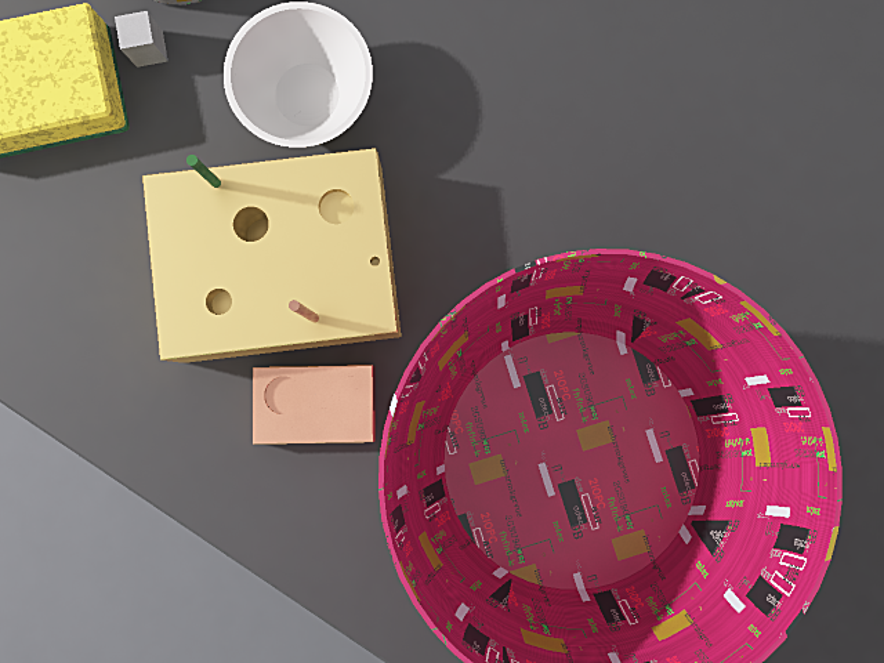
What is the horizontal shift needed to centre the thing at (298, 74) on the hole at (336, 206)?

77mm

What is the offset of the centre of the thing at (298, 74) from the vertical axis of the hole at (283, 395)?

175mm

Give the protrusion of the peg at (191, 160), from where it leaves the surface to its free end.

46mm

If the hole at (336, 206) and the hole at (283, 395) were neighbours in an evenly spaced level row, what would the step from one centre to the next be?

105mm

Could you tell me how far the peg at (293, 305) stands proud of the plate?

65mm

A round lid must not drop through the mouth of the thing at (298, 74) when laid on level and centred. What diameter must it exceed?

74mm

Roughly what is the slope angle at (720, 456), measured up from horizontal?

67 deg

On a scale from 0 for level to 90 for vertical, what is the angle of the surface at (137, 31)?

0 deg

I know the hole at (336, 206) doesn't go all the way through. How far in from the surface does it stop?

6mm

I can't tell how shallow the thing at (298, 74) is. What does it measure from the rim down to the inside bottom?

33mm

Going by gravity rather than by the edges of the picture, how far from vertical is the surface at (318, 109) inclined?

90 deg

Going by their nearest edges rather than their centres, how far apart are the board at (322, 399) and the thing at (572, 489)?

31mm

